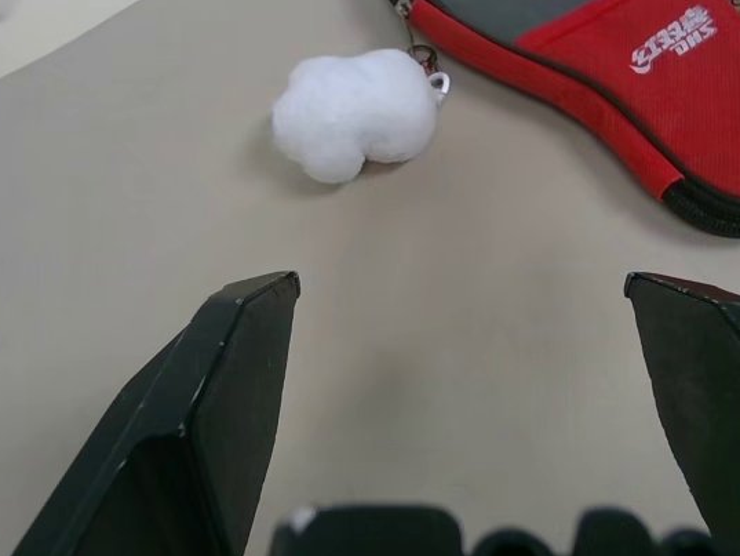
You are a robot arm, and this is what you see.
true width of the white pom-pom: 0.037 m
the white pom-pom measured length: 0.060 m
